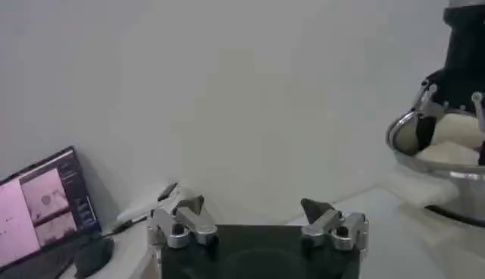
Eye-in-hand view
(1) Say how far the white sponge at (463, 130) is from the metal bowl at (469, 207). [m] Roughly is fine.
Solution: 0.18 m
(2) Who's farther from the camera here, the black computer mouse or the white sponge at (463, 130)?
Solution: the black computer mouse
